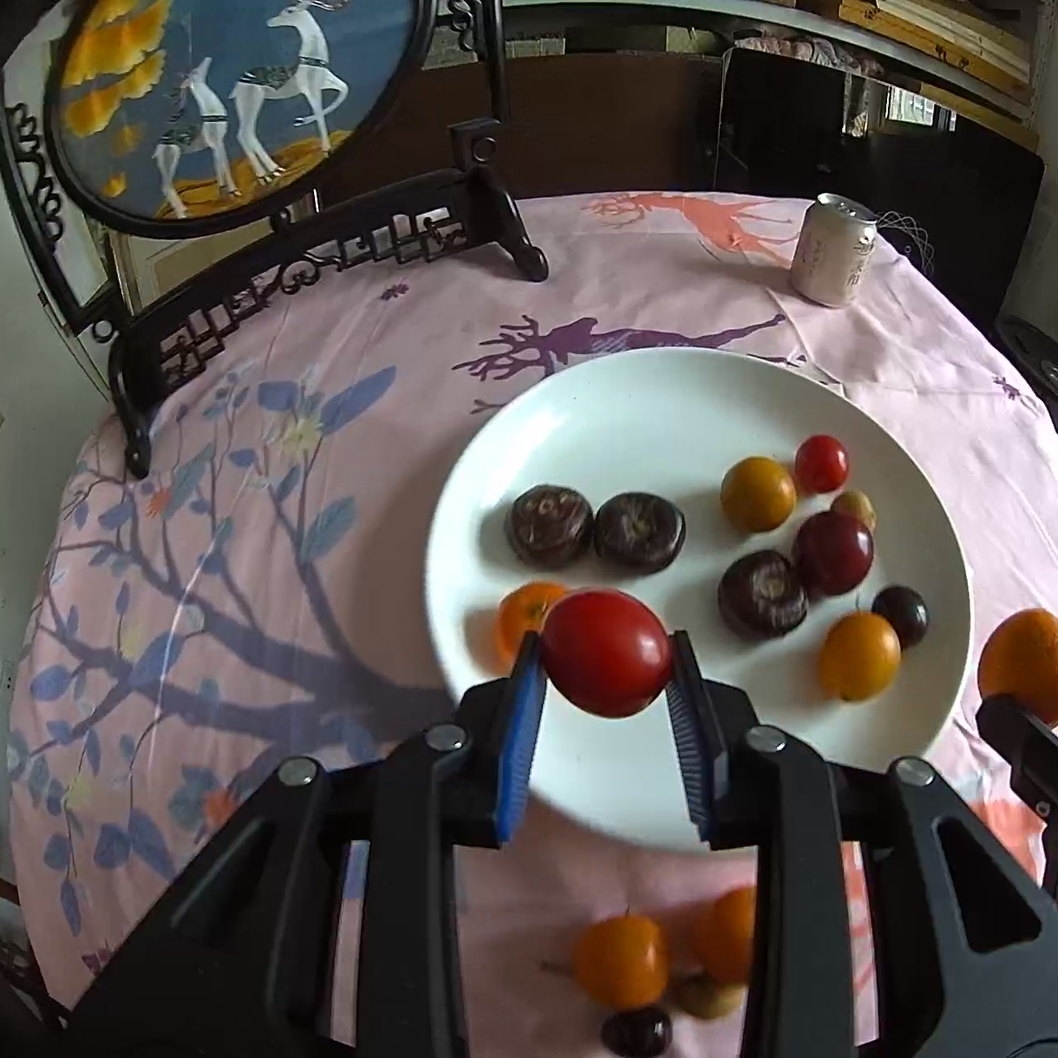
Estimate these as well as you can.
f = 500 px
(1) What's the minimum gripper opening that fits around the red tomato?
Solution: approximately 3.0 cm
(2) Of the white plate and the small mandarin, which lies nearer to the camera?
Solution: the small mandarin
(3) Give the 3D distance separating the white plate at pixel (604, 408) and the red tomato at pixel (608, 652).
Solution: approximately 18.4 cm
(4) Between the dark plum and the drink can, which is at greater depth?
Solution: the drink can
(5) Which is nearer in depth, the pink patterned tablecloth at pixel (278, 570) or the red tomato?
Solution: the red tomato
